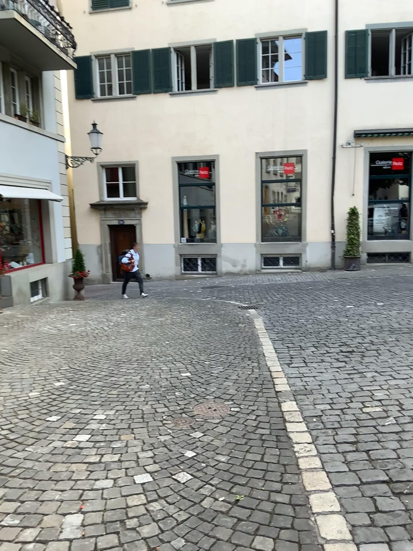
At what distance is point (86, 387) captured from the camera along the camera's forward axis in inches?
170

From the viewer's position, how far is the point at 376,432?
3160 millimetres

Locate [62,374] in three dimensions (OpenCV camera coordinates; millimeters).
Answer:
(-1502, 1042, 4742)

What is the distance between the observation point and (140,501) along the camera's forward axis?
7.93 feet

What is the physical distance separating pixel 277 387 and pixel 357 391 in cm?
69

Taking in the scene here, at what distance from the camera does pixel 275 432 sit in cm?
326

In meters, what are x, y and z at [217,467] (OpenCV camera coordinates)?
(0.06, 1.17, 2.79)

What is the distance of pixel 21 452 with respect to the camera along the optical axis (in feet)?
9.97

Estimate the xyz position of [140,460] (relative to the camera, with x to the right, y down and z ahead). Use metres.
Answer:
(-0.42, 1.17, 2.87)

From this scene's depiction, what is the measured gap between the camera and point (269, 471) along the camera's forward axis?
107 inches

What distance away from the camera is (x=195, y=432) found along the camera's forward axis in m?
3.28

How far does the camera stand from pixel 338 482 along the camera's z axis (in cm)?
256

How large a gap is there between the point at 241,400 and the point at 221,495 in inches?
57.2

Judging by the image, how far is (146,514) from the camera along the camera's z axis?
7.57 ft
